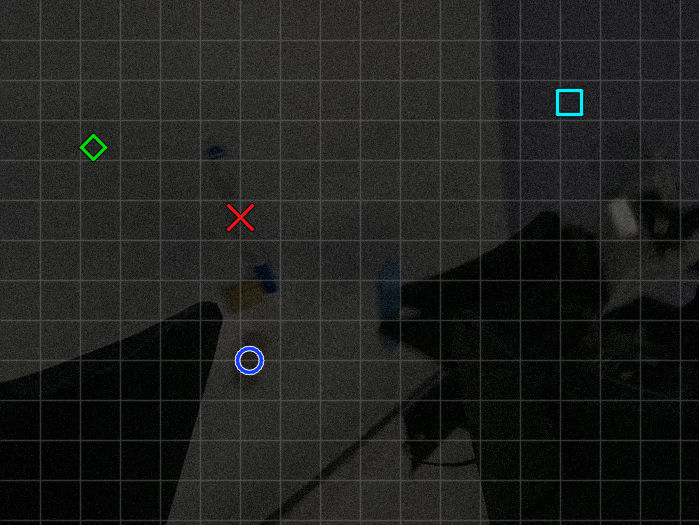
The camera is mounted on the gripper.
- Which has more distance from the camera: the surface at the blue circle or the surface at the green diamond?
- The surface at the blue circle
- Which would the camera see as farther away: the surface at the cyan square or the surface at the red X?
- The surface at the cyan square
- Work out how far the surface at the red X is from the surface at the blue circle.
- 136 mm
